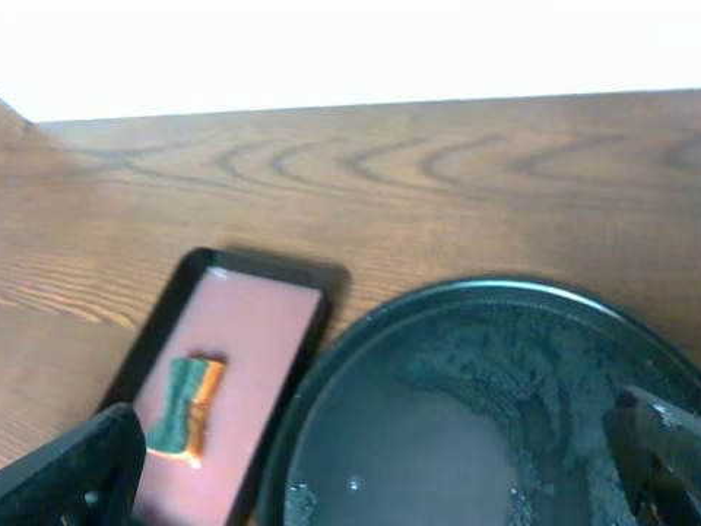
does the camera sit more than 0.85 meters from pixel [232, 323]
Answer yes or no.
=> No.
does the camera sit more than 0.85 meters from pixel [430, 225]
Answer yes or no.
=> No.
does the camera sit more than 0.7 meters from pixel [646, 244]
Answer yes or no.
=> No.
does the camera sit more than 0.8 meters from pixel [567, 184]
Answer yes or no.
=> No.
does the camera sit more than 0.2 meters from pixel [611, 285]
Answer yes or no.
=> Yes.
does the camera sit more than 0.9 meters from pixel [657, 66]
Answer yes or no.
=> No.
